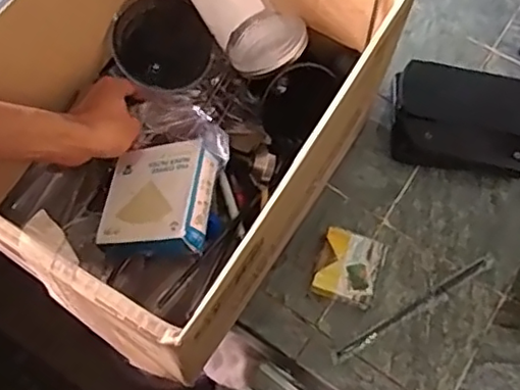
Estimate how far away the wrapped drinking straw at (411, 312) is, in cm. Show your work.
Opposite edges: (336, 357), (487, 260)
Physical span ≈ 19.2 cm
Span in the image = √((487 - 336)² + (357 - 260)²) = 179 px
Focal length ≈ 620 px
Distance from the camera = focal length × physical span / span in the image = 620 × 19.2 / 179 = 66.5 cm
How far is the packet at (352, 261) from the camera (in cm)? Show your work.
Opposite edges: (356, 233), (336, 300)
Physical span ≈ 7.5 cm
Span in the image = √((356 - 336)² + (300 - 233)²) = 70 px
Distance from the camera = focal length × physical span / span in the image = 620 × 7.5 / 70 = 66.4 cm
